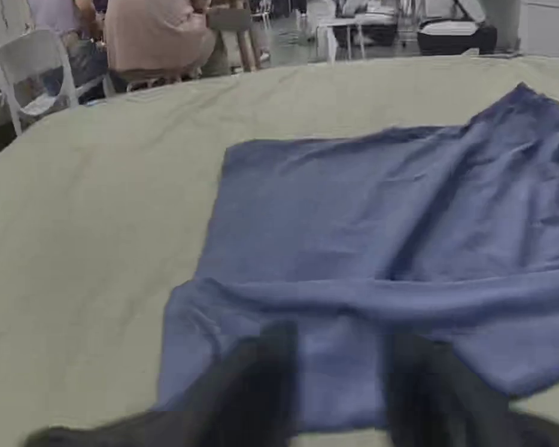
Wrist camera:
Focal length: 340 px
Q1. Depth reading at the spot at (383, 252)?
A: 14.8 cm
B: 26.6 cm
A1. B: 26.6 cm

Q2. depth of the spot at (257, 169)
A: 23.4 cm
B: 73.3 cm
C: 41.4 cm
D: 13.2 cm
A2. C: 41.4 cm

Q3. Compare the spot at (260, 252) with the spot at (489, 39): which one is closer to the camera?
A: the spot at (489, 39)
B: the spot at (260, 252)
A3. B: the spot at (260, 252)

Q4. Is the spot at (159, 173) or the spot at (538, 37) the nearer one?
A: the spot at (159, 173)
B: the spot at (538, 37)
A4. A: the spot at (159, 173)

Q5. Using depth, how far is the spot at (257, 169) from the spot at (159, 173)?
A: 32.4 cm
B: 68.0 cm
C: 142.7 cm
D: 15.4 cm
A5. D: 15.4 cm

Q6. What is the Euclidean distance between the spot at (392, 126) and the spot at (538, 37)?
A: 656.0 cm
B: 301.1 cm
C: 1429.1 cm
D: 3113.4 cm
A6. B: 301.1 cm

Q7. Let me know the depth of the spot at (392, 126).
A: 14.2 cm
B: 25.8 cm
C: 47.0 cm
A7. C: 47.0 cm

